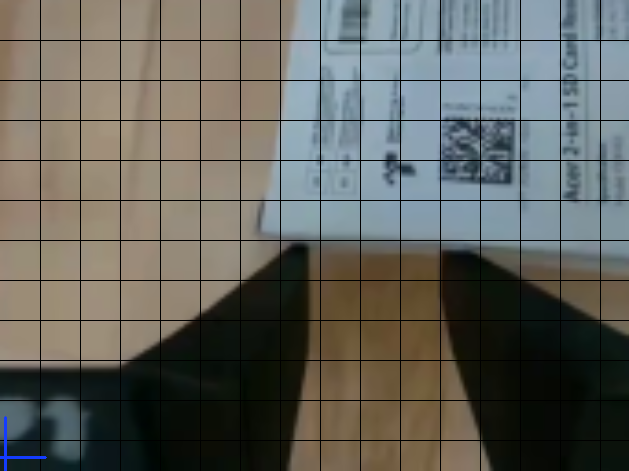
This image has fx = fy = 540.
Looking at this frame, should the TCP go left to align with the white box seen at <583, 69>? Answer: No.
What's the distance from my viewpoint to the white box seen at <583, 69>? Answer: About 100 millimeters.
